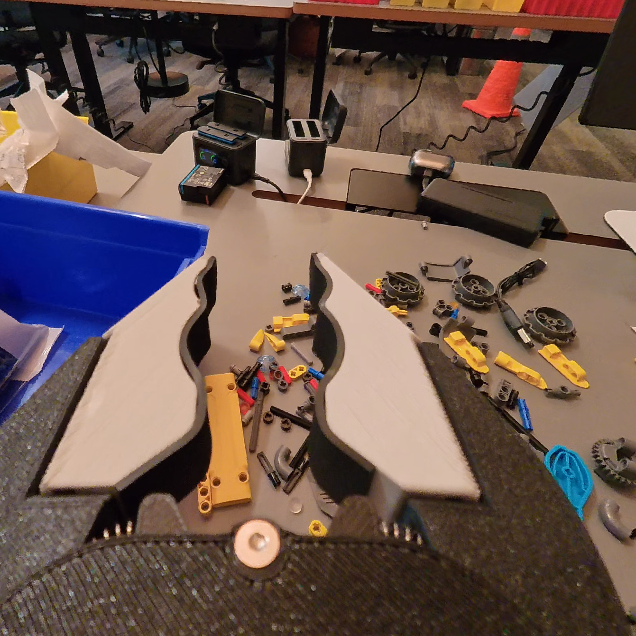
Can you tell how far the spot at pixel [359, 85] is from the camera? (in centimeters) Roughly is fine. 321 centimeters
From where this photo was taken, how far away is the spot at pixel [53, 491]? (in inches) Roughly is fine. 2 inches
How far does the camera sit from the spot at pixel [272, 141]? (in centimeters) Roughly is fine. 57 centimeters
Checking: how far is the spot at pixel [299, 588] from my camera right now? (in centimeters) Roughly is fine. 5 centimeters
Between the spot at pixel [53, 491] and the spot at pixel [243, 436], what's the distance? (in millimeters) 198 millimeters
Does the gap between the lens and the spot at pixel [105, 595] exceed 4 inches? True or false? False
